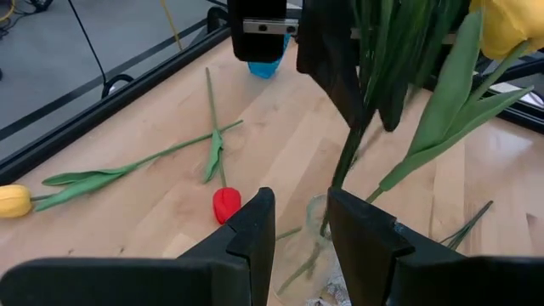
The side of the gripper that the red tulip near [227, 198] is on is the left.
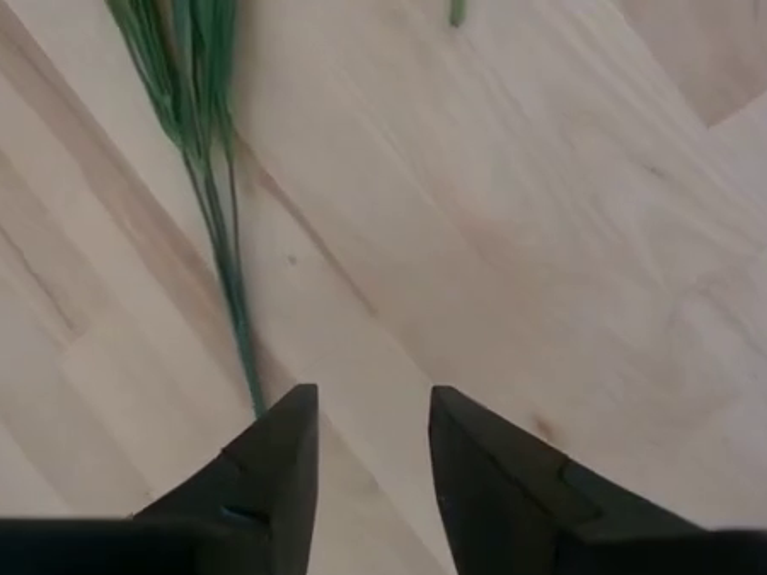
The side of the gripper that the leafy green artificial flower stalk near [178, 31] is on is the left.
